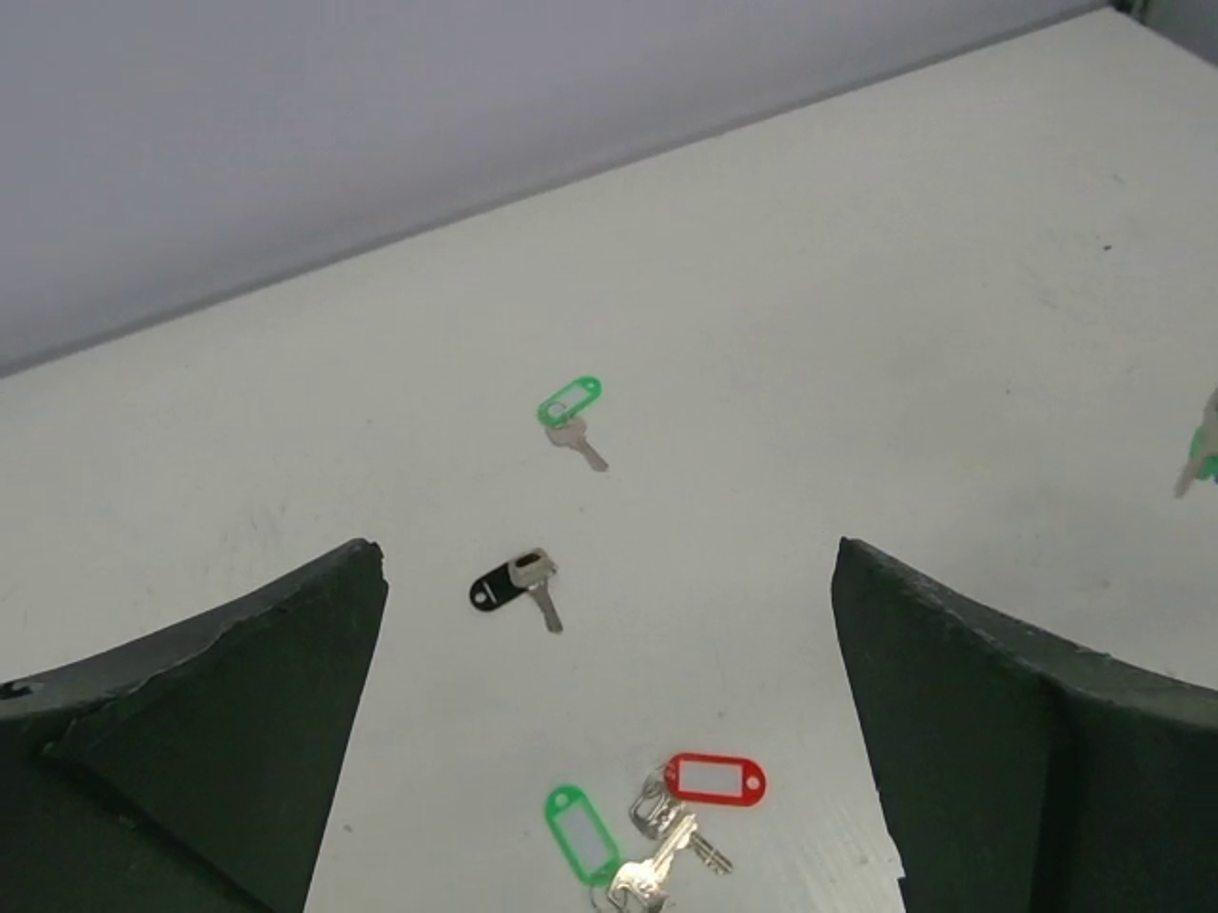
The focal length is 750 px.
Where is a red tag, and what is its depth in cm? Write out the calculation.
Position in the image: (695, 778)
Edge pixels: (664, 775), (766, 784)
Apparent size = sqrt((766 - 664)^2 + (784 - 775)^2) = 102 px
True size ≈ 4.9 cm
Depth = focal length * true size / apparent size = 750 * 4.9 / 102 = 36.0 cm
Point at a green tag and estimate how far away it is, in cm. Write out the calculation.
Position in the image: (581, 835)
Edge pixels: (561, 847), (603, 824)
Apparent size = sqrt((603 - 561)^2 + (847 - 824)^2) = 48 px
True size ≈ 2.2 cm
Depth = focal length * true size / apparent size = 750 * 2.2 / 48 = 34.4 cm
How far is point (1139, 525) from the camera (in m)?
0.406
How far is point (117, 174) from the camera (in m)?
0.524
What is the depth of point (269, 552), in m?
0.462
